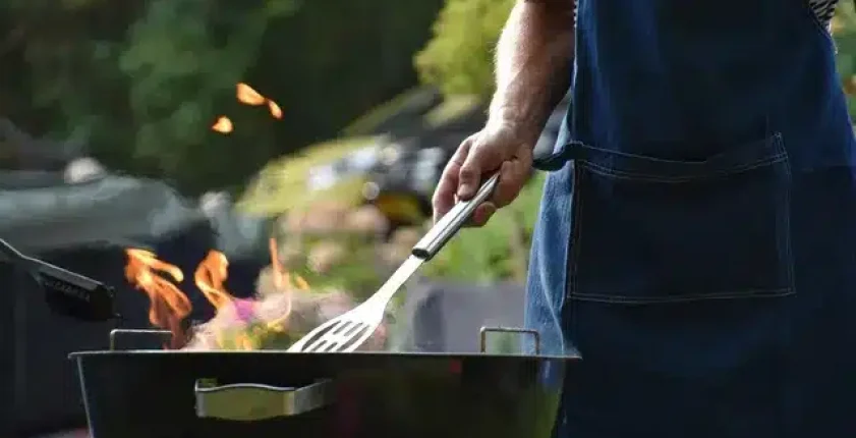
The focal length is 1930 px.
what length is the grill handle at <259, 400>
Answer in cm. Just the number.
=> 15
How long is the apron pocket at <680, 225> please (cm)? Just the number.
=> 28
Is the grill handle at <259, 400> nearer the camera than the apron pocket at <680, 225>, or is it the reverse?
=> grill handle
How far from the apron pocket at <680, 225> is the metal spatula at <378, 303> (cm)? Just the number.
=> 43
